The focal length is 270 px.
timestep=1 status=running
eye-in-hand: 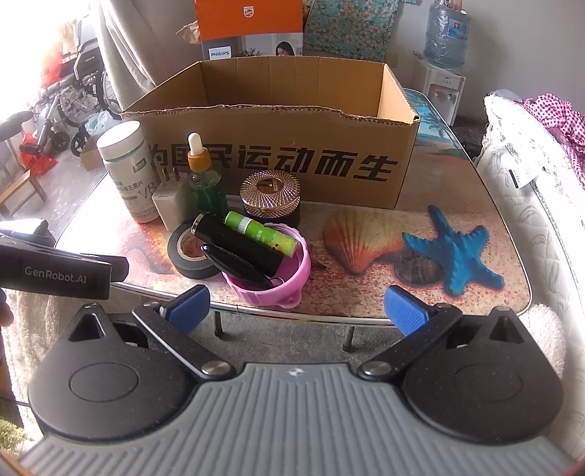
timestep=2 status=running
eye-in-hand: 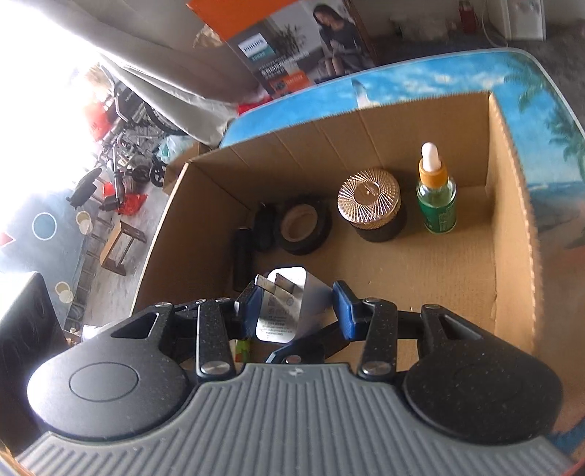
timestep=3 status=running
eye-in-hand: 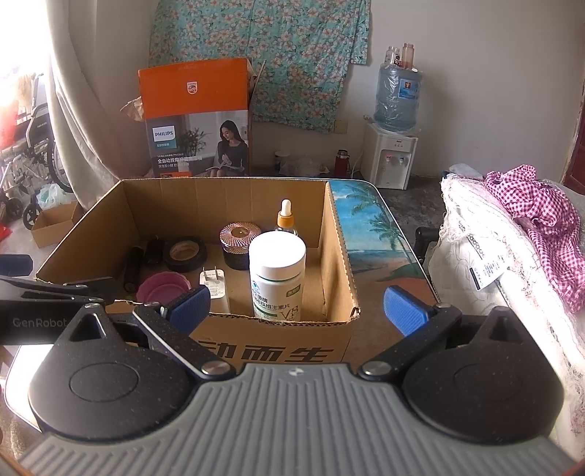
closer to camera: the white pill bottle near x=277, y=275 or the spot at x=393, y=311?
the spot at x=393, y=311
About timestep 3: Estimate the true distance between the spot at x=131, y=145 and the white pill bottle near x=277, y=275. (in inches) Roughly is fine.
around 61 inches
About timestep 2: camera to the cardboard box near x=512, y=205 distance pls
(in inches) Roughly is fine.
around 5 inches
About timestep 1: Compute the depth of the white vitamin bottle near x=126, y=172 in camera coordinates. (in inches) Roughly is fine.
around 9 inches
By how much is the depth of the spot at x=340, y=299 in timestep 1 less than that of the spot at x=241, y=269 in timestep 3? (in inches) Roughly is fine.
6 inches
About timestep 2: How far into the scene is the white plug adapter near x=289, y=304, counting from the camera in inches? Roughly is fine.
around 5 inches
